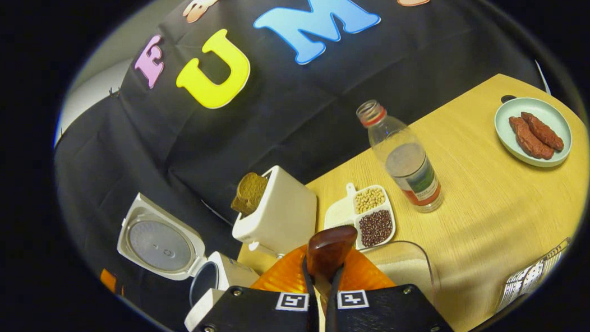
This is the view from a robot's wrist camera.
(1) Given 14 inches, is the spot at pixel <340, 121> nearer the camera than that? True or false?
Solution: False.
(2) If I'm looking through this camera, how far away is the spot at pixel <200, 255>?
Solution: It's roughly 15.7 inches from the lens.
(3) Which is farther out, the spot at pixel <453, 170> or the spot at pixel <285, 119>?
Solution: The spot at pixel <285, 119> is farther.
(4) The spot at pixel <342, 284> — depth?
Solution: Looks like 3.0 inches.
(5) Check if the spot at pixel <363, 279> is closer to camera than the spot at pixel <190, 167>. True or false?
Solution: True.
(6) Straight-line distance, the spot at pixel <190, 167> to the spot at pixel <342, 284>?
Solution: approx 34.6 inches
